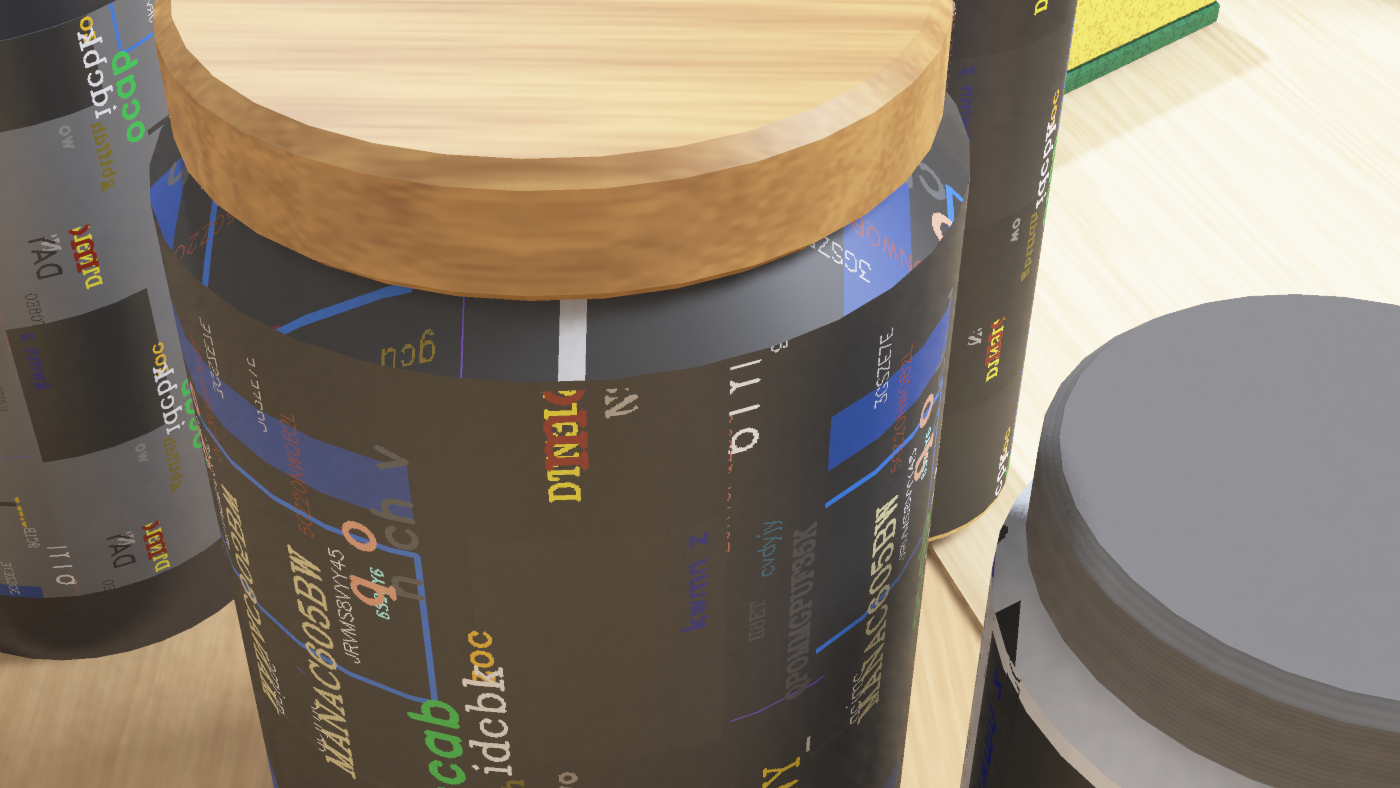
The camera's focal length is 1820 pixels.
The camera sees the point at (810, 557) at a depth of 19.0 cm.
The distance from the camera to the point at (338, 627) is 19.3 cm.
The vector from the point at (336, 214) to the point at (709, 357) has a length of 3.6 cm.
